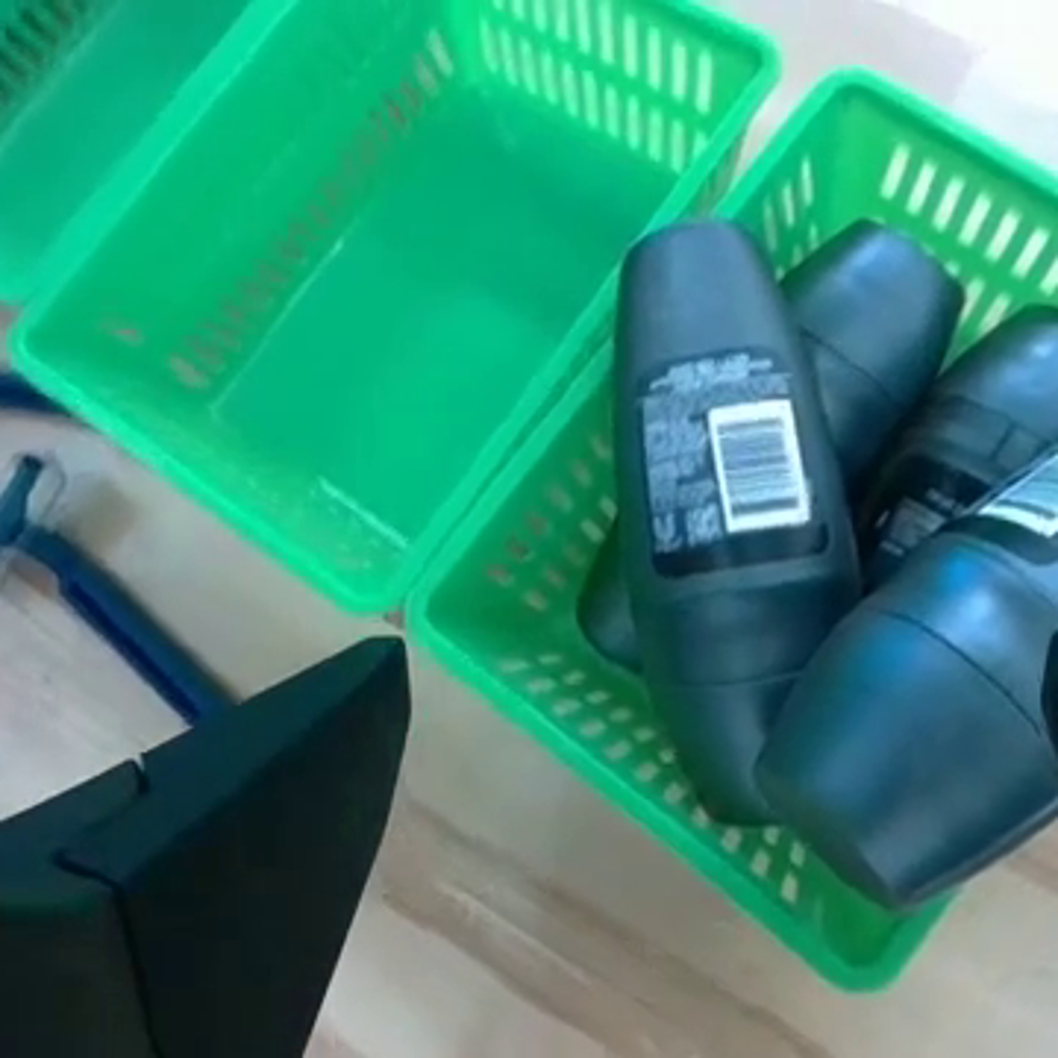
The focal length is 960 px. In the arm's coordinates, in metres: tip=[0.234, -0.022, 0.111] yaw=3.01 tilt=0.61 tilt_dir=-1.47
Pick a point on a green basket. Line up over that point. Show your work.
Green basket: pixel (307, 333)
Where the gripper would land: (774, 707)
Error right in the image: about -0.128 m
Error up in the image: about 0.104 m
Image right, in the arm's axes = (cos(yaw), sin(yaw)) = (cos(3.01), sin(3.01)) = (-0.991, 0.131)
Image up, in the arm's axes = (-sin(yaw), cos(yaw)) = (-0.131, -0.991)
Move = error right * image right + error up * image up = -0.128 * (-0.991, 0.131) + 0.104 * (-0.131, -0.991) = (0.113, -0.120) m
Target = tip + move = (0.234, -0.022) + (0.113, -0.120) = (0.347, -0.142) m
Length of the move = sqrt(0.113^2 + (-0.120)^2) = 0.165 m
Lined up before the move (within 0.02 m)? 0.165 >= 0.02, so no
